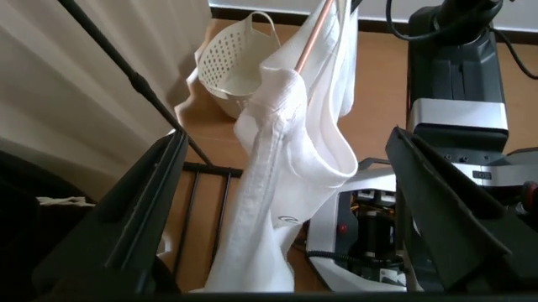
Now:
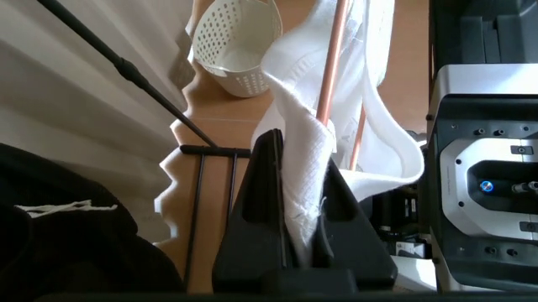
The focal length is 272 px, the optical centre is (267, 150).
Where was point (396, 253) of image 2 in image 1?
[379, 280]
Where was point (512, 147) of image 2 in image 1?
[474, 172]
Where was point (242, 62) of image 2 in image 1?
[243, 87]
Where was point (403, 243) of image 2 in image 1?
[387, 270]
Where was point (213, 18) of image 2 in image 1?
[219, 46]
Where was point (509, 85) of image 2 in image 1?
[472, 119]
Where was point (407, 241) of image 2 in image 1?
[390, 268]
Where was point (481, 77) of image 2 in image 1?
[448, 111]
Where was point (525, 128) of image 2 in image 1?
[486, 157]
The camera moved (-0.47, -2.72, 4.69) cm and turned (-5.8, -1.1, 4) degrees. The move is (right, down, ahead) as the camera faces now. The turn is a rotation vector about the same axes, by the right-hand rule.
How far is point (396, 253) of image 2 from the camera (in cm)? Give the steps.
In image 1: (379, 280)
Lens distortion: small
With the camera's turn undone = (379, 280) rotated by (5.8, 1.1, -4) degrees = (388, 241)
Parallax in y = 241 - 253 = -12 px
Pixels from centre = 241 - 150 = 91 px
Depth = (focal length × move down - pixels from centre × move ahead) / parallax = (272 × (-2.72) - 91 × 4.69) / (-12) = (-739.84 - 426.79) / (-12) = -1166.63 / (-12) = 97.2 cm
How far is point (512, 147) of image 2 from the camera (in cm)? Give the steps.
In image 1: (474, 172)
Lens distortion: small
With the camera's turn undone = (474, 172) rotated by (5.8, 1.1, -4) degrees = (482, 130)
Parallax in x = 482 - 512 = -30 px
Pixels from centre = 482 - 267 = 215 px
Depth = (focal length × move right - pixels from centre × move ahead) / parallax = (272 × (-0.47) - 215 × 4.69) / (-30) = (-127.84 - 1008.35) / (-30) = -1136.19 / (-30) = 37.9 cm
